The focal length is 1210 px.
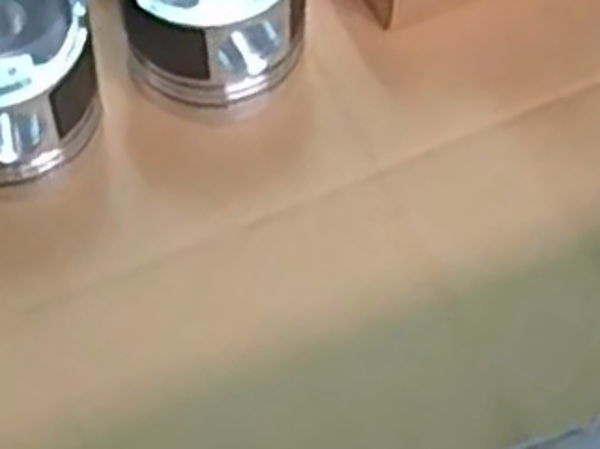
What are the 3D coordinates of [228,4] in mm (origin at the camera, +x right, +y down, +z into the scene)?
(-35, -108, 588)

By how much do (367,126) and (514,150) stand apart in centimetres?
8.1

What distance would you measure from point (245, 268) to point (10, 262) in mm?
125

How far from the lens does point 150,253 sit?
638 mm

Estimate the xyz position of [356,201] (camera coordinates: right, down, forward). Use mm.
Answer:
(30, -13, 651)

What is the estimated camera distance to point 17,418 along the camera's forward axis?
1.973 ft

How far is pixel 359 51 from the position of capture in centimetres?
68.2

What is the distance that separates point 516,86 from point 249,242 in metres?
0.174

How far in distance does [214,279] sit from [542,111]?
0.672 ft

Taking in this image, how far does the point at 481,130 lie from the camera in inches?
26.38

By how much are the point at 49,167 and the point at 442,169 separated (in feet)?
0.693

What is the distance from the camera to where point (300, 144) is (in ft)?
2.164

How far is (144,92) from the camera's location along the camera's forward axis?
0.666 m

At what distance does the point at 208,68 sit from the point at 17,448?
21.3cm

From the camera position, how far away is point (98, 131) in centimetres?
65.7

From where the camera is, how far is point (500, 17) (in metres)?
0.694

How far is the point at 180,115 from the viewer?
0.664 meters

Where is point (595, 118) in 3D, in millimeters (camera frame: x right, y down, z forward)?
(161, -58, 672)
